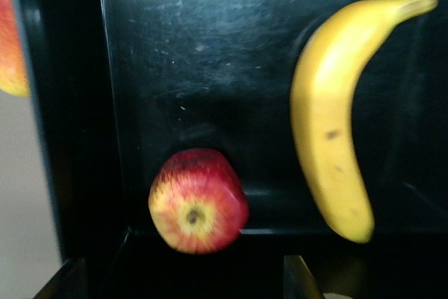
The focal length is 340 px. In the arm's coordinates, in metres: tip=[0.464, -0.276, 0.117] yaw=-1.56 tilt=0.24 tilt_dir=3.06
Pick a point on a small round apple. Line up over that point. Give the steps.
Small round apple: at (197, 202)
Spot straight below the gripper: (194, 204)
Offset right in the picture ≈ 0.002 m
Offset up in the picture ≈ 0.001 m
Picture right, in the arm's axes = (cos(yaw), sin(yaw)) = (cos(-1.56), sin(-1.56)) = (0.011, -1.000)
Picture up, in the arm's axes = (-sin(yaw), cos(yaw)) = (1.000, 0.011)
Move = offset right × picture right + offset up × picture up = 0.002 × (0.011, -1.000) + 0.001 × (1.000, 0.011) = (0.001, -0.002) m
Target = tip + move = (0.464, -0.276) + (0.001, -0.002) = (0.465, -0.278) m
Length of the move = √(0.001² + (-0.002)²) = 0.002 m
Already lined up (within 0.02 m)? 0.002 < 0.02, so yes
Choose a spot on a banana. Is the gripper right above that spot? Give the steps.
Banana: at (335, 56)
Spot straight below the gripper: (194, 204)
Offset right in the picture ≈ 0.093 m
Offset up in the picture ≈ 0.090 m
Picture right, in the arm's axes = (cos(yaw), sin(yaw)) = (cos(-1.56), sin(-1.56)) = (0.011, -1.000)
Picture up, in the arm's axes = (-sin(yaw), cos(yaw)) = (1.000, 0.011)
Move = offset right × picture right + offset up × picture up = 0.093 × (0.011, -1.000) + 0.090 × (1.000, 0.011) = (0.091, -0.092) m
Target = tip + move = (0.464, -0.276) + (0.091, -0.092) = (0.555, -0.368) m
Length of the move = √(0.091² + (-0.092)²) = 0.129 m
Lined up (within 0.02 m)? 0.129 ≥ 0.02, so no
